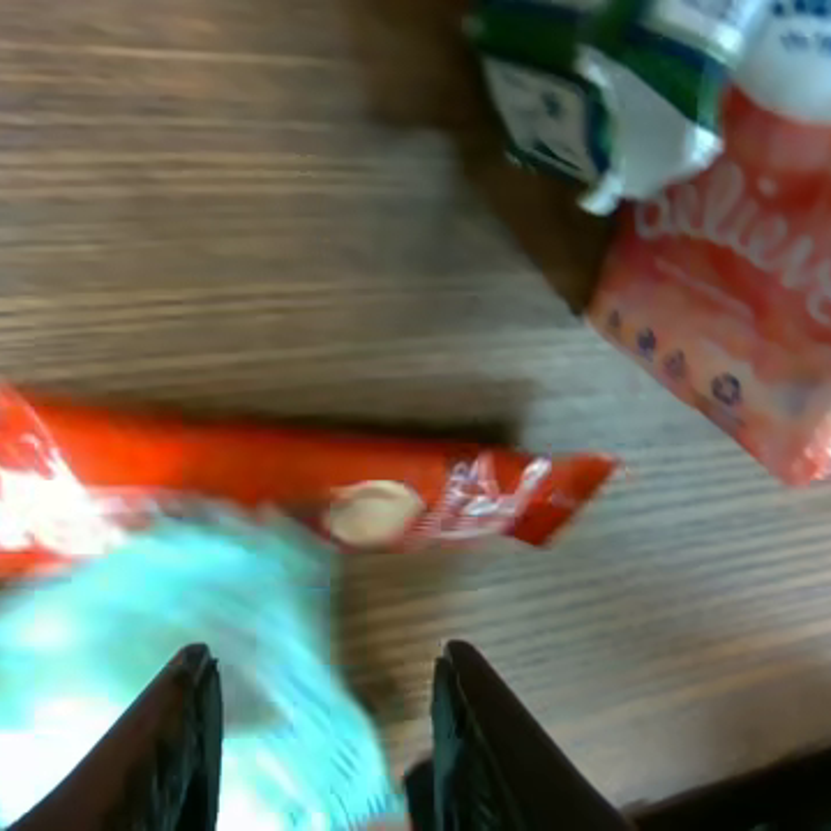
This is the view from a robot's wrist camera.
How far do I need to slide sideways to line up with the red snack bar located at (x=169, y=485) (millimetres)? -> left: 27 millimetres
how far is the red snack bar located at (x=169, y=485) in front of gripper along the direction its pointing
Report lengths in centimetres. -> ~4.2 centimetres
